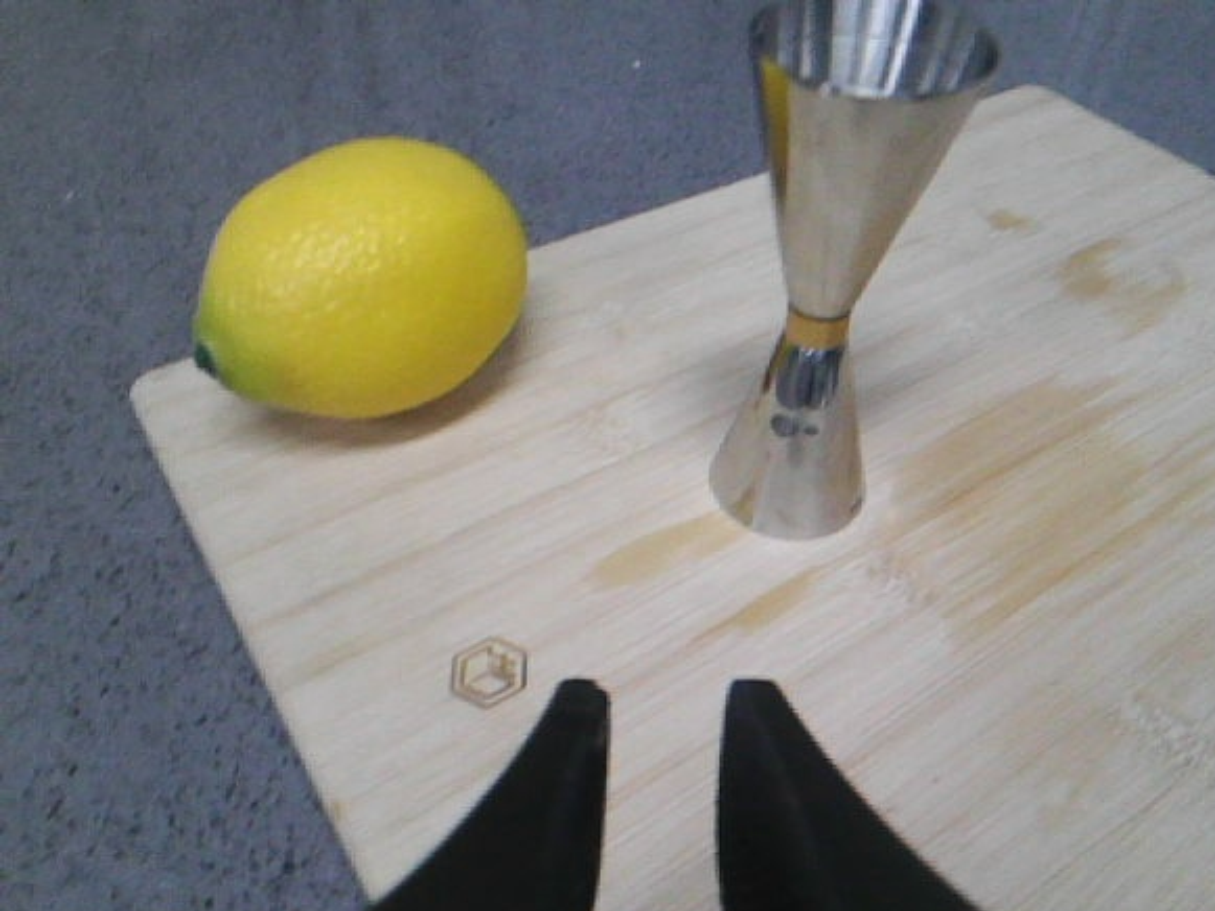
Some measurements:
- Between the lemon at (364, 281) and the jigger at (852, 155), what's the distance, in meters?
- Measured point to point, the lemon at (364, 281) and the jigger at (852, 155) are 0.116 meters apart.
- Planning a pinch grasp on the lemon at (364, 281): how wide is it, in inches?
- From the image, the width of the lemon at (364, 281) is estimated at 2.9 inches.
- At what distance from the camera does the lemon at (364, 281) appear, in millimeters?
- The range from the camera to the lemon at (364, 281) is 238 millimeters.
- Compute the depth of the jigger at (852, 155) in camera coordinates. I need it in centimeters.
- The z-distance from the camera to the jigger at (852, 155) is 18.6 centimeters.
